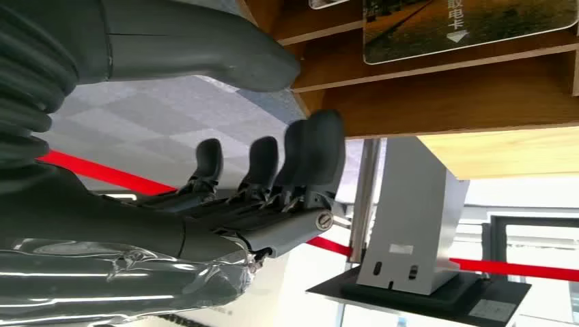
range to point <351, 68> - 12.5 cm.
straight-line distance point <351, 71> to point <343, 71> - 0.4 cm.
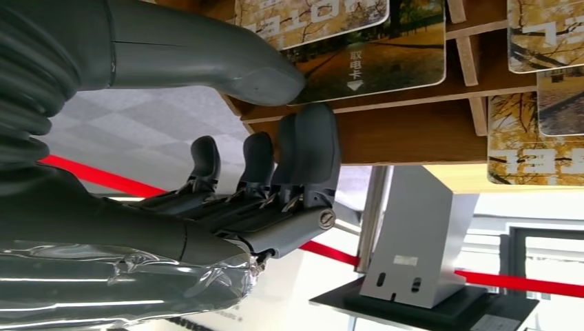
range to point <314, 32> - 9.4 cm.
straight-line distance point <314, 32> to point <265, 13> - 2.4 cm.
